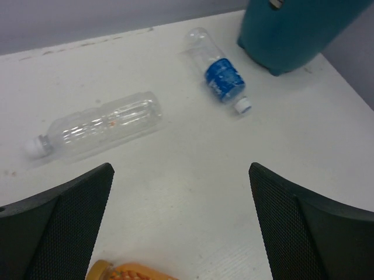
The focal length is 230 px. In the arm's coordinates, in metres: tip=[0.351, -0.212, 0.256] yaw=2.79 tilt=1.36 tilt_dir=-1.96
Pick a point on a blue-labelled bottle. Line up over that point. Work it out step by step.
Blue-labelled bottle: at (221, 79)
Where the gripper would land: (151, 232)
Offset right in the picture: about 0.110 m
Offset up in the picture: about 0.282 m
Picture right, in the arm's axes = (cos(yaw), sin(yaw)) = (cos(2.79), sin(2.79)) = (-0.939, 0.344)
Picture up, in the arm's axes = (-sin(yaw), cos(yaw)) = (-0.344, -0.939)
Move = offset right * picture right + offset up * picture up = 0.110 * (-0.939, 0.344) + 0.282 * (-0.344, -0.939) = (-0.200, -0.227) m
New position = tip + move = (0.351, -0.212) + (-0.200, -0.227) = (0.151, -0.439) m
Length of the move = sqrt((-0.200)^2 + (-0.227)^2) = 0.303 m
Already lined up (within 0.02 m)? 0.303 >= 0.02, so no
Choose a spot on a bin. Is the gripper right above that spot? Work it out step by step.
Bin: at (292, 30)
Where the gripper would land: (151, 232)
Offset right in the picture: about 0.235 m
Offset up in the picture: about 0.363 m
Picture right, in the arm's axes = (cos(yaw), sin(yaw)) = (cos(2.79), sin(2.79)) = (-0.939, 0.344)
Picture up, in the arm's axes = (-sin(yaw), cos(yaw)) = (-0.344, -0.939)
Move = offset right * picture right + offset up * picture up = 0.235 * (-0.939, 0.344) + 0.363 * (-0.344, -0.939) = (-0.346, -0.260) m
New position = tip + move = (0.351, -0.212) + (-0.346, -0.260) = (0.005, -0.472) m
Length of the move = sqrt((-0.346)^2 + (-0.260)^2) = 0.433 m
Lined up (within 0.02 m)? 0.433 >= 0.02, so no
